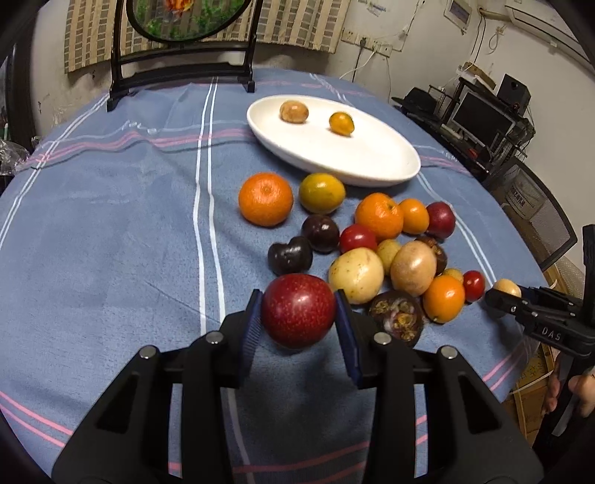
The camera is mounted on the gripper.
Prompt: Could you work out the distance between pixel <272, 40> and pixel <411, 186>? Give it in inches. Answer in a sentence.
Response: The real-world distance between pixel <272, 40> and pixel <411, 186> is approximately 40.3 in.

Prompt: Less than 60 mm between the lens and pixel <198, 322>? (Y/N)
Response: N.

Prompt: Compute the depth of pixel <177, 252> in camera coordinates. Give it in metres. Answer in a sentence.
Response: The camera is separated from pixel <177, 252> by 0.155 m.

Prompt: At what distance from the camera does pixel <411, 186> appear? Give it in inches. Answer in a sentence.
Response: Looking through the camera, pixel <411, 186> is about 11.2 in away.

